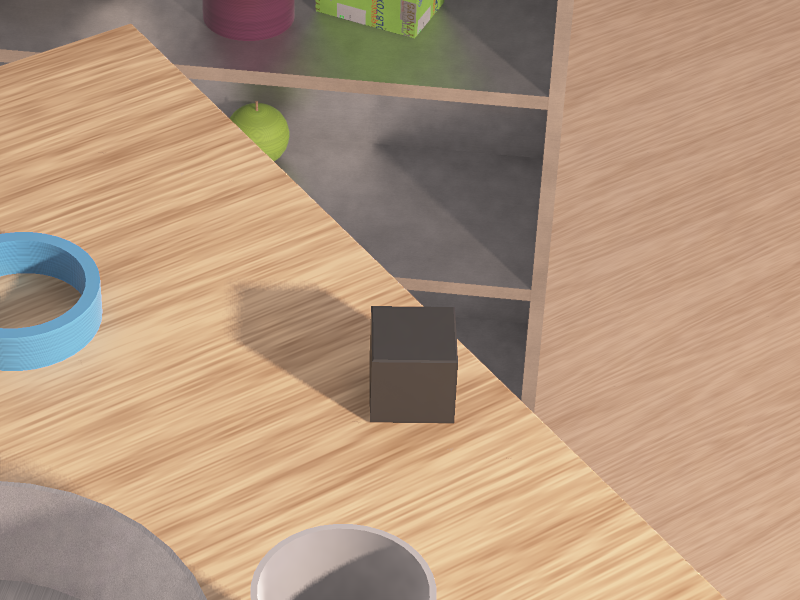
Query: Need to know if the surface at (452,155) is further from the camera than the surface at (410,350). Reply YES or NO.
Result: YES
Query: Estimate the camera's range to the block seen at (413,364).
Result: Roughly 117.9 cm
Query: How far from the block seen at (413,364) is the surface at (410,350)?
Result: Roughly 0.9 cm
